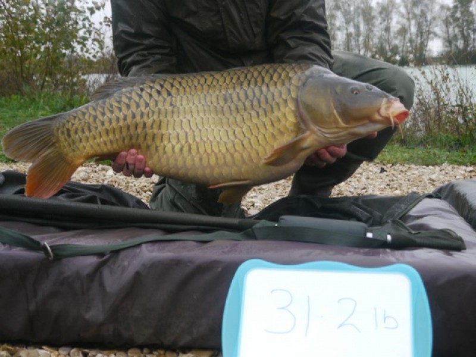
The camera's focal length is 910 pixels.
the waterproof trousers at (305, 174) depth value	1976 mm.
